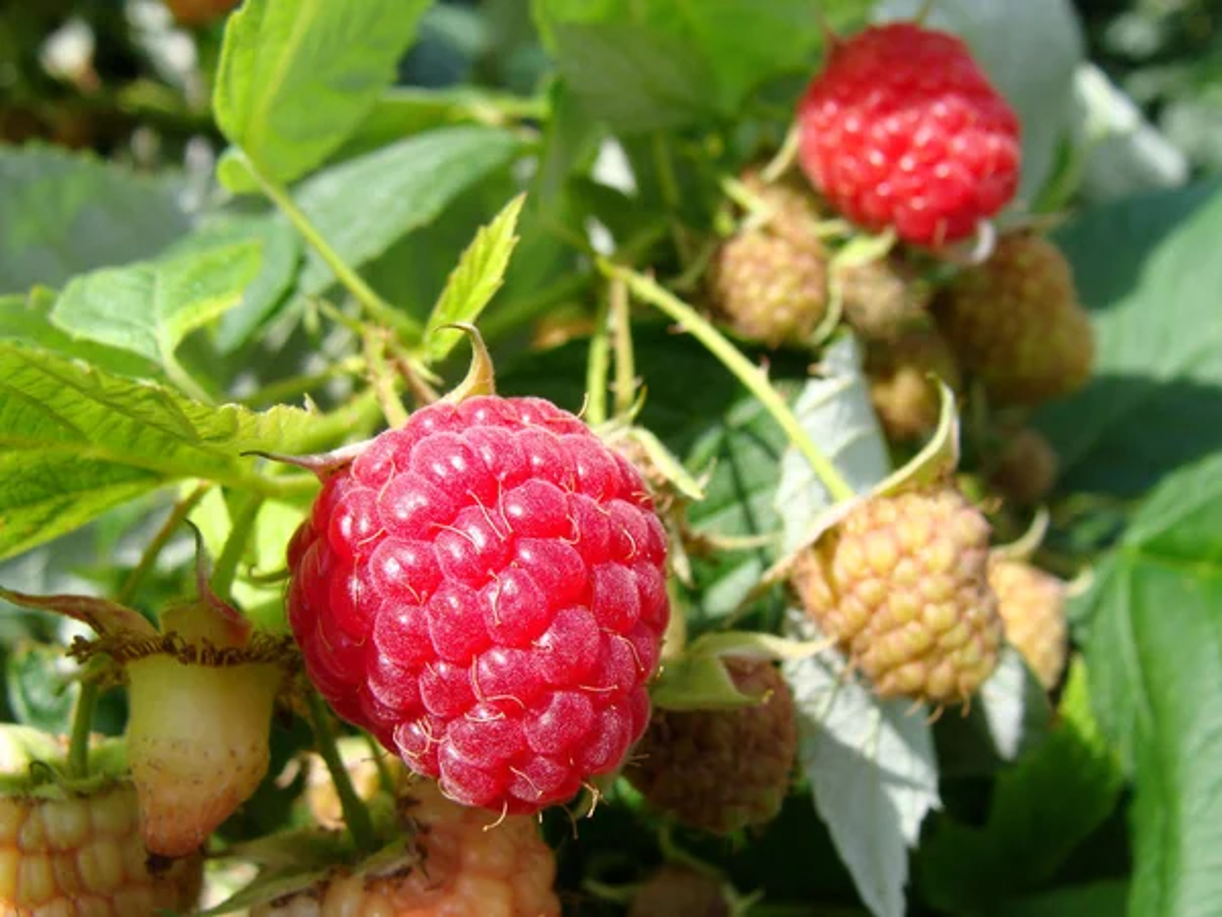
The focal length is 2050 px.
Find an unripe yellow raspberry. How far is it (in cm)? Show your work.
Position in the image: (907, 594)
Opposite edges: (862, 504), (962, 699)
Apparent size = √((962 − 862)² + (699 − 504)²) = 219 px
Physical size ≈ 1.4 cm
Depth = focal length × physical size / apparent size = 2050 × 1.4 / 219 = 13.1 cm
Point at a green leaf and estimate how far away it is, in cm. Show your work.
Position in the image: (394, 192)
Opposite edges: (298, 286), (506, 131)
Apparent size = √((506 − 298)² + (286 − 131)²) = 259 px
Physical size ≈ 2.1 cm
Depth = focal length × physical size / apparent size = 2050 × 2.1 / 259 = 16.6 cm
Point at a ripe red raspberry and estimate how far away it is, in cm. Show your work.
Position in the image: (485, 598)
Opposite edges: (424, 410), (550, 801)
Apparent size = √((550 − 424)² + (801 − 410)²) = 411 px
Physical size ≈ 2.2 cm
Depth = focal length × physical size / apparent size = 2050 × 2.2 / 411 = 11.0 cm
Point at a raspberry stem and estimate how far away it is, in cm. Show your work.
Position in the image: (738, 369)
Opposite edges: (601, 259), (852, 496)
Apparent size = √((852 − 601)² + (496 − 259)²) = 345 px
Physical size ≈ 2.3 cm
Depth = focal length × physical size / apparent size = 2050 × 2.3 / 345 = 13.7 cm
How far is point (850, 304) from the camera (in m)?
0.155
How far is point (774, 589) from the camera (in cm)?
14.1
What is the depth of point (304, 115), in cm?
14.8
